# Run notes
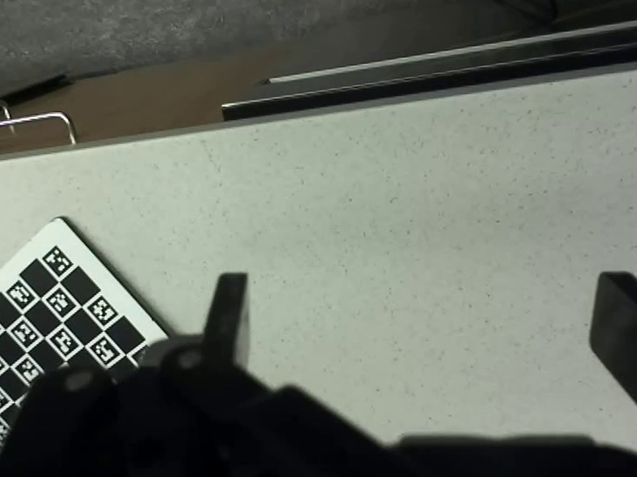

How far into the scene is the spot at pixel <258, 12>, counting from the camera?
137.2 centimetres

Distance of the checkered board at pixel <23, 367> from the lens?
65.5 centimetres

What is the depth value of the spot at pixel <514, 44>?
57.9 centimetres

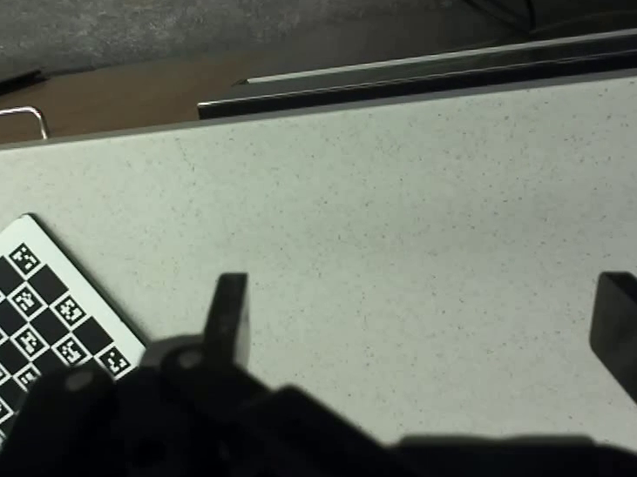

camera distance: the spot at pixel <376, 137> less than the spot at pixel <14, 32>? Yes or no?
Yes

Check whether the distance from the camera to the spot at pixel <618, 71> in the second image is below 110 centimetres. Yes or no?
Yes

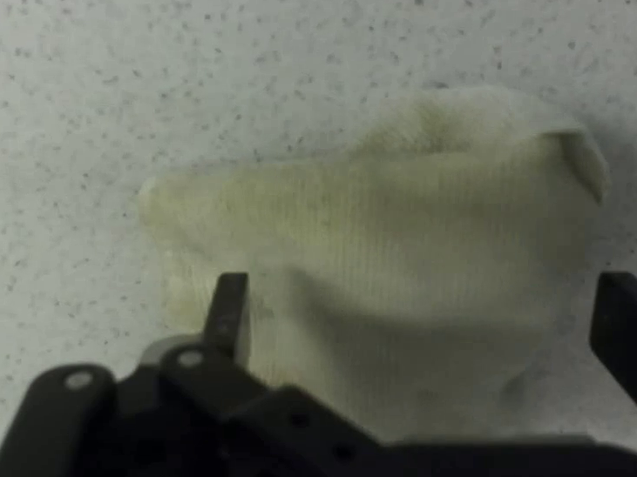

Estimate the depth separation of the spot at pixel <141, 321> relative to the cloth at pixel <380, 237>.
4.6 centimetres

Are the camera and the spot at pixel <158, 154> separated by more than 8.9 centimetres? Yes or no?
Yes

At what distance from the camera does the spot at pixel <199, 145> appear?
19.2 centimetres

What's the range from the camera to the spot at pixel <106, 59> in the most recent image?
17.8 centimetres

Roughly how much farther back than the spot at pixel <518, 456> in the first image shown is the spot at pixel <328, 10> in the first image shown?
124.7 centimetres

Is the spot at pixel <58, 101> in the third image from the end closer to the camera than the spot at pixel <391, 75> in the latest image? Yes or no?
No

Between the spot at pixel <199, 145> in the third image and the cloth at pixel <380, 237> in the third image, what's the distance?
6.3 centimetres

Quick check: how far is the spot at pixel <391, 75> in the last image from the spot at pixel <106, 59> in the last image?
8.2 centimetres

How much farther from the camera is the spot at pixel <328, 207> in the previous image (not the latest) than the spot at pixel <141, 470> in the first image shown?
39.3 centimetres

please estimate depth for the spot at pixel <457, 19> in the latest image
18.1 centimetres

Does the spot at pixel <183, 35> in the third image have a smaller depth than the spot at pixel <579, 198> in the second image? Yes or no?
Yes

